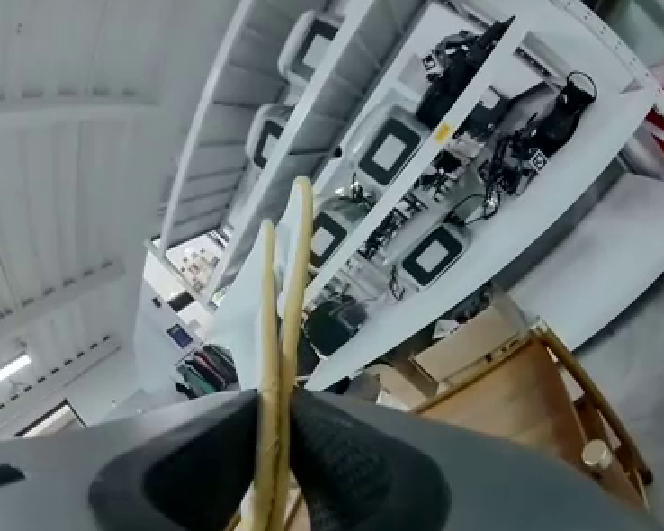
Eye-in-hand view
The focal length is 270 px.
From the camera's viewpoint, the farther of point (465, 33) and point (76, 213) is point (76, 213).
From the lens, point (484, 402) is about 1.4 feet away.
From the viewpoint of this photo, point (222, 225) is 6.3 feet away.
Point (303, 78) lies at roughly 3.0 feet from the camera.
